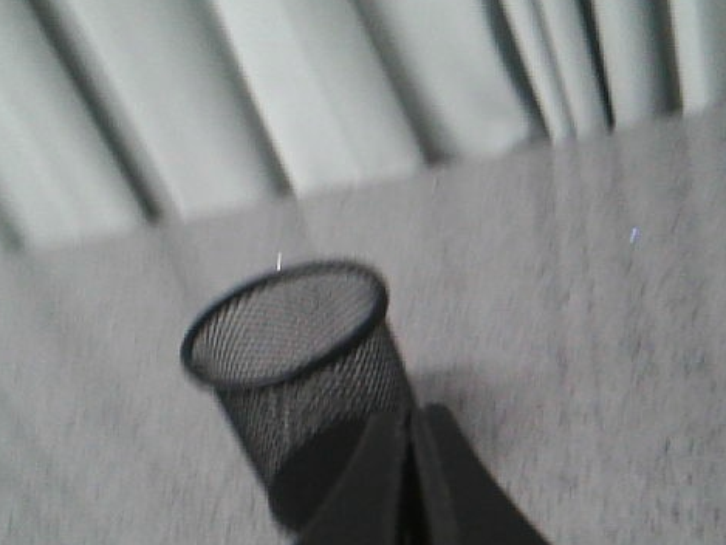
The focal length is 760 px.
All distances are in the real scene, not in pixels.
Distance (pixel <242, 389>, pixel <666, 273>) = 26.1 cm.
Distance (pixel <592, 500>, pixel <112, 500>) = 24.5 cm.
Distance (pixel <209, 229>, pixel <175, 502>) = 34.4 cm.
pixel <711, 260> depth from viewpoint = 42.2 cm.
